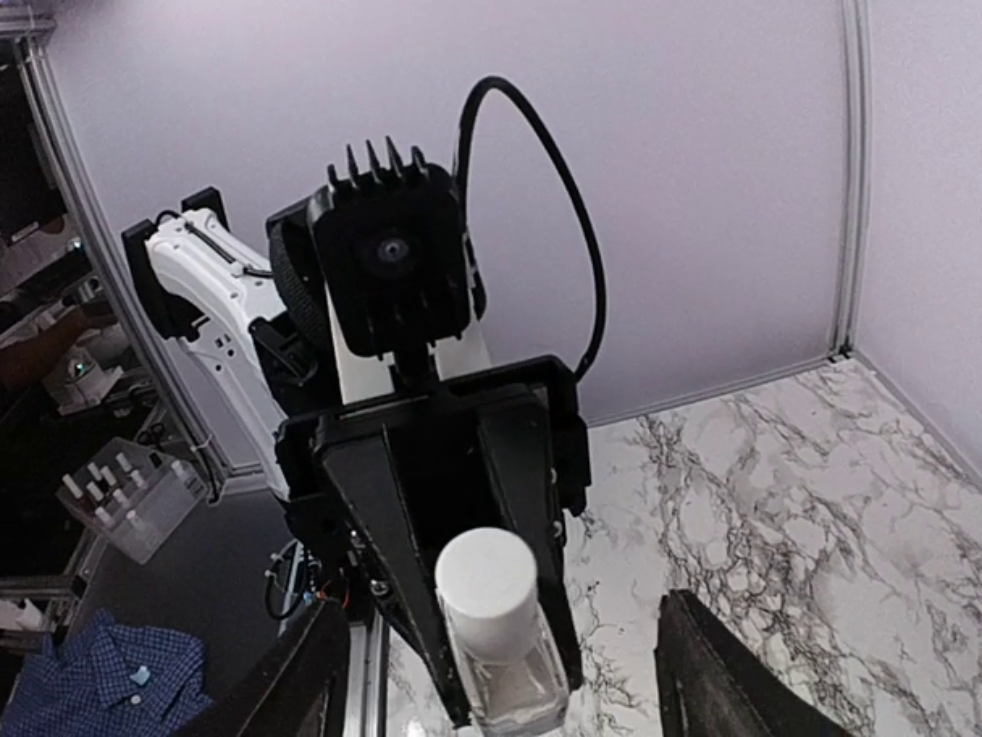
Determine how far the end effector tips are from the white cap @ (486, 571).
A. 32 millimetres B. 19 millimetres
B
